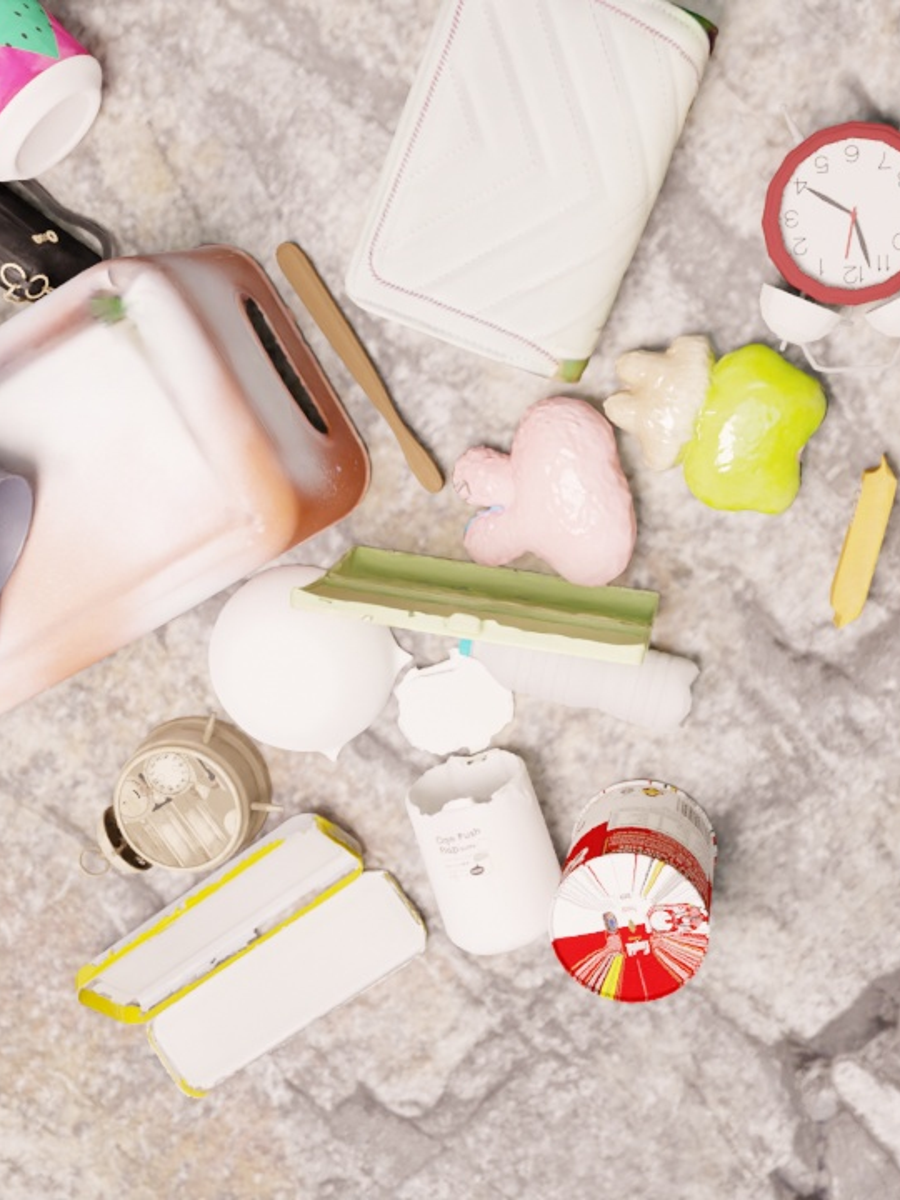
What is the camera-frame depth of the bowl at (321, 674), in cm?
90.6
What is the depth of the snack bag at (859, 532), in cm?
84.4
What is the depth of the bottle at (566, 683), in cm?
87.9
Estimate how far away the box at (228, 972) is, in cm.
96.3
